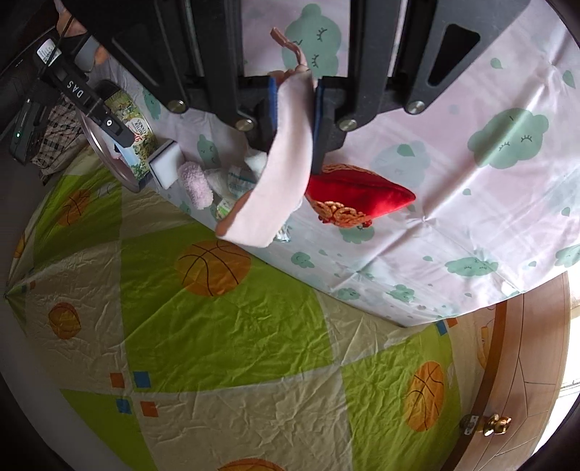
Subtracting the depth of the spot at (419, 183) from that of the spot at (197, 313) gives 20.3 centimetres.
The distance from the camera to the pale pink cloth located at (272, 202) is 10.3 centimetres.
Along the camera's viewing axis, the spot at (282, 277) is 44.8 centimetres out.
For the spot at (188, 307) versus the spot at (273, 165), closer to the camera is the spot at (273, 165).
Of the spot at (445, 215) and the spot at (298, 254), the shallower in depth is the spot at (445, 215).
